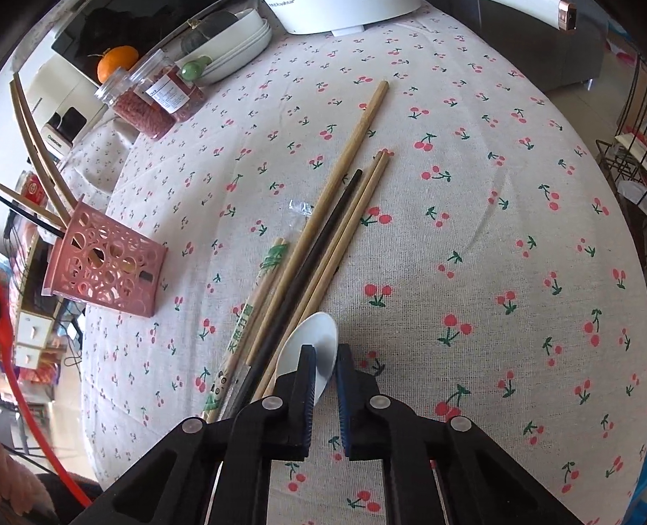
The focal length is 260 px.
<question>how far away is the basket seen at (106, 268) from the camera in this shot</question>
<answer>15.1 cm</answer>
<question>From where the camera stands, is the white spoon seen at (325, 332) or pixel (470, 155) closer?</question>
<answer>The white spoon seen at (325, 332)</answer>
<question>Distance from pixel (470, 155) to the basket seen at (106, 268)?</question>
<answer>26.7 cm</answer>
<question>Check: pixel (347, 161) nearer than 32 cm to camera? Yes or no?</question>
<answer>Yes</answer>
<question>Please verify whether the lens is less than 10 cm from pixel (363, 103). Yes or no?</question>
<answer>No</answer>
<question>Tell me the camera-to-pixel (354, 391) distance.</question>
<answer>8.3 cm</answer>
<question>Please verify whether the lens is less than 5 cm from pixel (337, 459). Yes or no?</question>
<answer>No</answer>
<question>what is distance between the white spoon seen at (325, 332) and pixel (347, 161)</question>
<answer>11.1 cm</answer>
